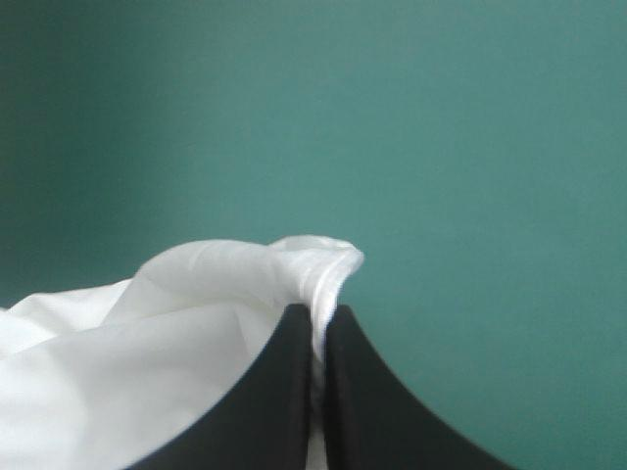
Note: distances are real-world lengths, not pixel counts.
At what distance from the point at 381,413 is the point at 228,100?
275 millimetres

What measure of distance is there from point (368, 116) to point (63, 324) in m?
0.222

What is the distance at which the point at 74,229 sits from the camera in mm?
291

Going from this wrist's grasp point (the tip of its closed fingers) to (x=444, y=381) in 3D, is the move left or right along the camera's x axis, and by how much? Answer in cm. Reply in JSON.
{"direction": "right", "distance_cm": 7.6}

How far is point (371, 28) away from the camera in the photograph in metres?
0.342

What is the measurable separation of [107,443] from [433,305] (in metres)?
0.191

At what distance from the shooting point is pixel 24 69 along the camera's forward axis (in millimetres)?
314

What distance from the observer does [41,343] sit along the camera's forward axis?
252mm

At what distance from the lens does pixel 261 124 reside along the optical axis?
0.317 meters

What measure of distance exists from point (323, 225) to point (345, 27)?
143 mm

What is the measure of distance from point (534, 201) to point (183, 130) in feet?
0.759

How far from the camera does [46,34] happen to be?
1.054 ft

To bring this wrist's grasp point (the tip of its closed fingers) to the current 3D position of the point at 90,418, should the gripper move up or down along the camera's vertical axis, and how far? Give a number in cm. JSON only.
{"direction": "down", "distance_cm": 6.9}

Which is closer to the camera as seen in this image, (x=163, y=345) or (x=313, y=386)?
(x=313, y=386)

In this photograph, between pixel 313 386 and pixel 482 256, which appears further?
pixel 482 256

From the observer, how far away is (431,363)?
0.941ft

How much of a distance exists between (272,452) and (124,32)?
1.075 ft

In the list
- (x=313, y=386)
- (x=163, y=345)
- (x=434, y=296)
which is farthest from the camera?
(x=434, y=296)

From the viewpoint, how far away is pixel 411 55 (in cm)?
33.8

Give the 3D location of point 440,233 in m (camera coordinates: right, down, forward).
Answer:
(0.081, 0.014, 0.307)

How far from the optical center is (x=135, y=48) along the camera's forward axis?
1.064 feet

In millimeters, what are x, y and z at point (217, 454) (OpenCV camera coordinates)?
(-12, 30, 61)

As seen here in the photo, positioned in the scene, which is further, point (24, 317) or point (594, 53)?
point (594, 53)

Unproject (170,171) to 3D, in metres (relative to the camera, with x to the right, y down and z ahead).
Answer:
(-0.089, -0.025, 0.305)

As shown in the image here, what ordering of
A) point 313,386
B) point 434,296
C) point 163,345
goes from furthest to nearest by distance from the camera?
point 434,296
point 163,345
point 313,386

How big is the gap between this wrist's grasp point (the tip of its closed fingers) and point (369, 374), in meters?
0.038

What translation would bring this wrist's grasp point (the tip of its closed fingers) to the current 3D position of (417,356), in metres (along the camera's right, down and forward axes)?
(0.061, 0.054, 0.165)
